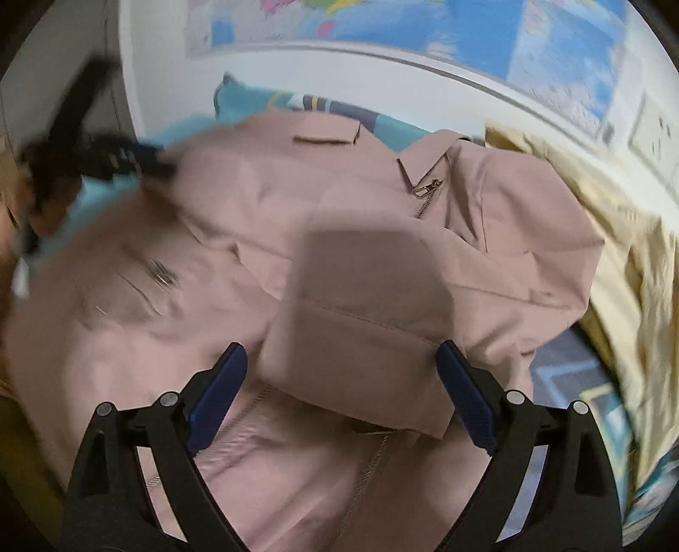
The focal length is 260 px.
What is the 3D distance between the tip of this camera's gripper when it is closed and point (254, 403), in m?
0.078

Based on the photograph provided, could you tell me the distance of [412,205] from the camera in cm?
26.0

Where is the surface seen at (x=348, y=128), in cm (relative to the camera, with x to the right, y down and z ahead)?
(1.1, -20.4, 31.8)

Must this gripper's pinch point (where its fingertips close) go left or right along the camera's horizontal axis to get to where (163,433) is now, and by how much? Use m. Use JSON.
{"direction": "left", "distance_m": 0.050}

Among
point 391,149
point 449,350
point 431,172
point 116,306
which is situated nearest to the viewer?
point 449,350

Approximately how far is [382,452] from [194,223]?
0.247 metres

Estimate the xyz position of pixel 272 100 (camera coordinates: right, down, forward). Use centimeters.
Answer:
(-13.7, -35.3, 42.6)

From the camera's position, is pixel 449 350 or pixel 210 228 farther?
pixel 210 228

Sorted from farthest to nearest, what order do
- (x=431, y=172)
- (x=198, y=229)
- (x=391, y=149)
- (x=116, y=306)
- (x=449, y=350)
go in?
1. (x=391, y=149)
2. (x=431, y=172)
3. (x=198, y=229)
4. (x=116, y=306)
5. (x=449, y=350)

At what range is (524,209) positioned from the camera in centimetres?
18.1

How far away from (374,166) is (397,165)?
0.033 metres

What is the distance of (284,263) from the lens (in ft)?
0.651

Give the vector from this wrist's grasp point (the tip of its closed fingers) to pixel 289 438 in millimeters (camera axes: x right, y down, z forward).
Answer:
(-34, 68, 13)

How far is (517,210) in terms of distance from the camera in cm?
18.4

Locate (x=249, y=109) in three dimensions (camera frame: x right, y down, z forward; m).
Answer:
(-0.197, -0.363, 0.457)

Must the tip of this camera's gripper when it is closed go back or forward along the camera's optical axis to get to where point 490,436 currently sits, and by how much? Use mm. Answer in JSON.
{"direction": "back", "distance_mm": 71}

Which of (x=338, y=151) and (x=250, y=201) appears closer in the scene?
(x=250, y=201)

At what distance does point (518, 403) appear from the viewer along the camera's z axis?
2.39 inches

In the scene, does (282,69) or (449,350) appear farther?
(282,69)

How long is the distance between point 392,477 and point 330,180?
0.261 m

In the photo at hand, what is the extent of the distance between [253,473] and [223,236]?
0.613 ft

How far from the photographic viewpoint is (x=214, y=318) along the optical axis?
17.3 centimetres

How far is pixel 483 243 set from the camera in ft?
0.643

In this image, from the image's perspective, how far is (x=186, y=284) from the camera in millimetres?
191

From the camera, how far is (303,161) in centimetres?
28.7

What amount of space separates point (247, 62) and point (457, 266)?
22.91 inches

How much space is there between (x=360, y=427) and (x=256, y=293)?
0.405ft
